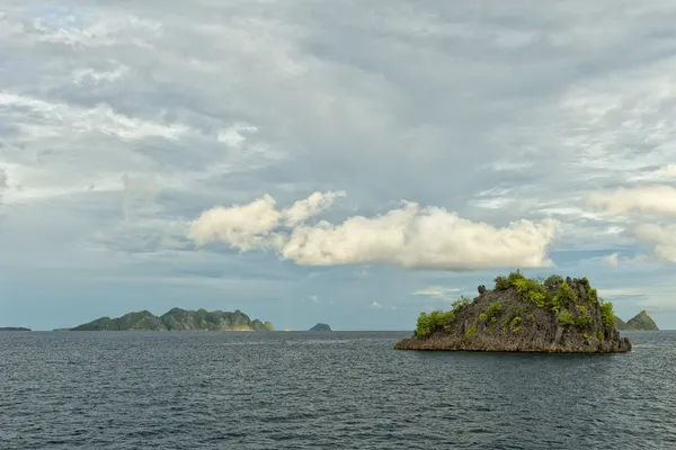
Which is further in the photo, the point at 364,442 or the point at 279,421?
the point at 279,421

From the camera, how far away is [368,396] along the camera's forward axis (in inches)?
2943

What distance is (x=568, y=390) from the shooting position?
257 ft

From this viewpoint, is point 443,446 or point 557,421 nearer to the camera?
point 443,446

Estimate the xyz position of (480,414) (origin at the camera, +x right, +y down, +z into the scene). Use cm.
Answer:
(1674, 2230, 6178)

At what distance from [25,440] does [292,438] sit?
2578 cm

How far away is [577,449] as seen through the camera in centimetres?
4697

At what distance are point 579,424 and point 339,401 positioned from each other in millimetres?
29932

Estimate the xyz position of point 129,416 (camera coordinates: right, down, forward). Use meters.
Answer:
(-24.20, 22.24, 60.91)

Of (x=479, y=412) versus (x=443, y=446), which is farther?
(x=479, y=412)

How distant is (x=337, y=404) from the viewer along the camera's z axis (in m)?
68.9

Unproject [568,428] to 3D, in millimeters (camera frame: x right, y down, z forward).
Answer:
(24050, 21228, 54906)

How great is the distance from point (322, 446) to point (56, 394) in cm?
5135

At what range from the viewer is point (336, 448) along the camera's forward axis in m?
47.4

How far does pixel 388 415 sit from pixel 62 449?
33627mm

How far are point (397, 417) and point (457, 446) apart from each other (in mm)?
12872

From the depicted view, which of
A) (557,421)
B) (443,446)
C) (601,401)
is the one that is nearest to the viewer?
(443,446)

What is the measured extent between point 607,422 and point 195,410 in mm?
47763

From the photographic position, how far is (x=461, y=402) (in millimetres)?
69750

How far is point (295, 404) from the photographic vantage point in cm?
6894

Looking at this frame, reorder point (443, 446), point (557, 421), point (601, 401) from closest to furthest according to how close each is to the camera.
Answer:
point (443, 446), point (557, 421), point (601, 401)

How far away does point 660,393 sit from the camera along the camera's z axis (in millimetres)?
77812

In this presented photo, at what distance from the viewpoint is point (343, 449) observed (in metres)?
47.0
